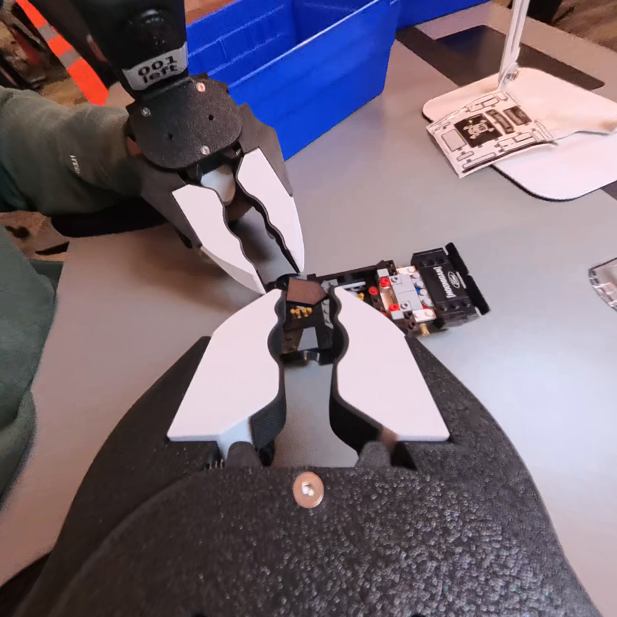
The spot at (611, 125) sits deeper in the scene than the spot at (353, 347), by 0.183 metres.
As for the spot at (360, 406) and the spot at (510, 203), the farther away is the spot at (510, 203).
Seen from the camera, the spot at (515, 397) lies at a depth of 0.175 metres.
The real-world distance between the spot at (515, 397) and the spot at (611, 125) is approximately 0.325 metres.
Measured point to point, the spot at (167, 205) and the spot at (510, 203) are 0.305 metres apart.
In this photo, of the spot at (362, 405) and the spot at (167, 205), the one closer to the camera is the spot at (362, 405).
